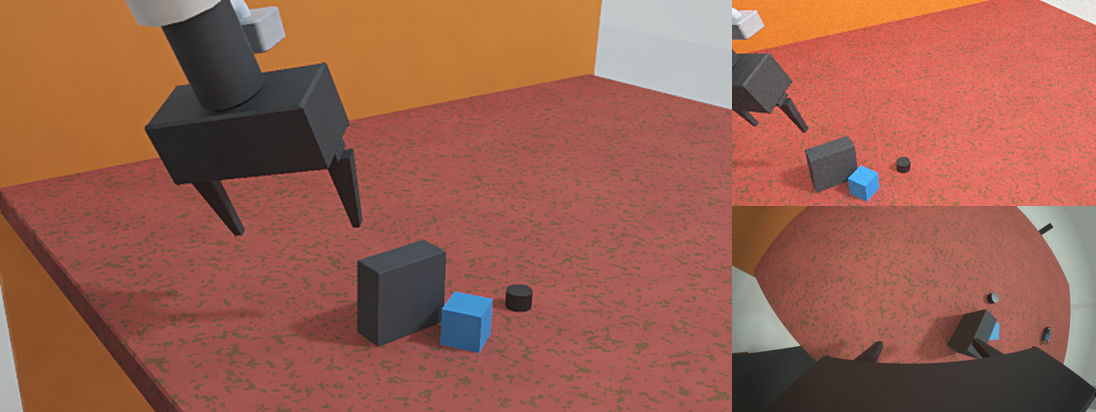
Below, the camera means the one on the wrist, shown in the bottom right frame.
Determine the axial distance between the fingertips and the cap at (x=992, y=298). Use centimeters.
10.4 centimeters.
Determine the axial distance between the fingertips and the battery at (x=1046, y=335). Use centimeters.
11.8 centimeters.
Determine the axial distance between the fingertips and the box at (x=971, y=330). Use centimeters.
3.8 centimeters.
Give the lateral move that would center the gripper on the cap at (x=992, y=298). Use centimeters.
Estimate: 13.1 centimeters to the right.
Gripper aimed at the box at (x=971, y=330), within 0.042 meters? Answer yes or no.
no
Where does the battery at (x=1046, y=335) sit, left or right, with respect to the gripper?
Looks like right.
